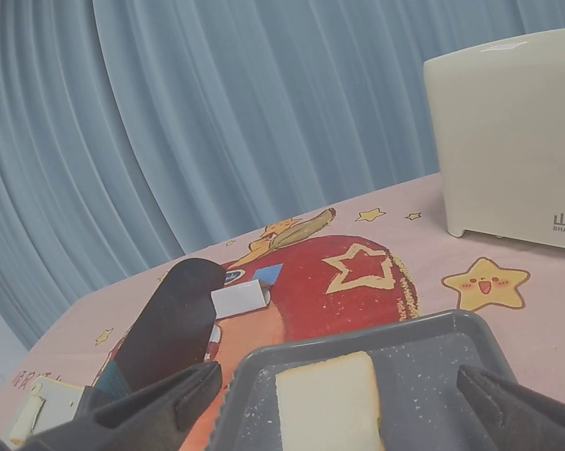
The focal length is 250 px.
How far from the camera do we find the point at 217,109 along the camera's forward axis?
0.90m

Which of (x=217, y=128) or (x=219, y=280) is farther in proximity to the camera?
(x=217, y=128)

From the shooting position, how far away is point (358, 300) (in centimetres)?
18.6

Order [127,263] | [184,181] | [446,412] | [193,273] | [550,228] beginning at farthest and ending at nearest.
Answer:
[127,263] → [184,181] → [193,273] → [550,228] → [446,412]

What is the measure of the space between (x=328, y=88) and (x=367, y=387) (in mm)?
887

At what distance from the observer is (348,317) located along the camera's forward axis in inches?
6.81

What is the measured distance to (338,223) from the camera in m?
0.35

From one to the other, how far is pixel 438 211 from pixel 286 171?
2.370 ft

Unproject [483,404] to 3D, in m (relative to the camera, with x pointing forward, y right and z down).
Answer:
(0.059, 0.069, 0.065)

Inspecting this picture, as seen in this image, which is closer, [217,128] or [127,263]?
[217,128]

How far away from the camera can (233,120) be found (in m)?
0.89

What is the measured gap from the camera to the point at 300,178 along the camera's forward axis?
93.6cm

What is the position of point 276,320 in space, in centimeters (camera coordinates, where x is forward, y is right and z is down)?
(20.8, -0.7, 8.1)

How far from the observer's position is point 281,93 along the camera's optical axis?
829mm

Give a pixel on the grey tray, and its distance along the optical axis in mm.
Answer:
[457, 339], 106 mm

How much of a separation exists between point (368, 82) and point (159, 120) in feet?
2.61

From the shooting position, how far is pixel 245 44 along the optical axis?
0.79 metres

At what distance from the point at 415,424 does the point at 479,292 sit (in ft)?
0.34
